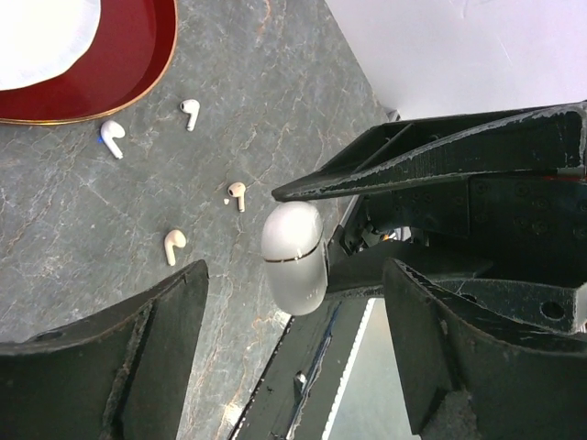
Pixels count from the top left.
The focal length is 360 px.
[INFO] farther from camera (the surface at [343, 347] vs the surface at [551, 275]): The surface at [343, 347]
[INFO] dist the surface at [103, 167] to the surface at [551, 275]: 31.2 cm
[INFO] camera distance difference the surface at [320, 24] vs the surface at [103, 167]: 31.9 cm
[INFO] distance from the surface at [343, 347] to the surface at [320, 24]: 52.6 cm
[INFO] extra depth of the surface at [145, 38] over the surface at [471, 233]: 16.6 cm
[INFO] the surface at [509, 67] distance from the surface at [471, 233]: 61.8 cm
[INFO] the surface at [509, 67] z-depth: 64.1 cm
